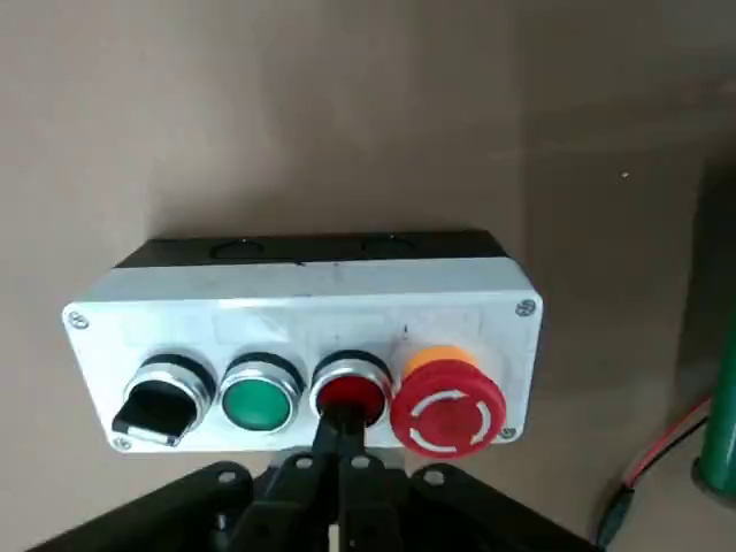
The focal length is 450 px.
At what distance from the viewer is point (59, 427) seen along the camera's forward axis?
260 millimetres

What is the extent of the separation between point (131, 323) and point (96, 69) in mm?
108

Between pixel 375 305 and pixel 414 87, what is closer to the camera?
pixel 375 305

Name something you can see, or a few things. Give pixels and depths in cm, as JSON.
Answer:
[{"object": "control box", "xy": [299, 334], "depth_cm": 15.7}]

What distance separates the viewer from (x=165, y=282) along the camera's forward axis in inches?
6.58

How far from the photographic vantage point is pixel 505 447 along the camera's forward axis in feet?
0.90

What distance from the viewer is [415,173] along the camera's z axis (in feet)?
0.66

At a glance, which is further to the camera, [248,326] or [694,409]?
[694,409]

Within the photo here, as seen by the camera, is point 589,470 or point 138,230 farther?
point 589,470

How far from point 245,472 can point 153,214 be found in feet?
0.47

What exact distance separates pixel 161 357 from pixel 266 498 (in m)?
0.09

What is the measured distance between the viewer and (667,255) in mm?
219

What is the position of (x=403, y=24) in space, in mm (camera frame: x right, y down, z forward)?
(13, -102, 176)

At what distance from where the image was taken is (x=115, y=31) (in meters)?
0.17

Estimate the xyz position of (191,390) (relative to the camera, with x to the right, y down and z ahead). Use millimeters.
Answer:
(-62, 38, 155)

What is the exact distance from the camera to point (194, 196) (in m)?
0.20

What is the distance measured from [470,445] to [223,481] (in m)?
0.09

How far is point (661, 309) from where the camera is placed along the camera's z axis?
0.23 meters
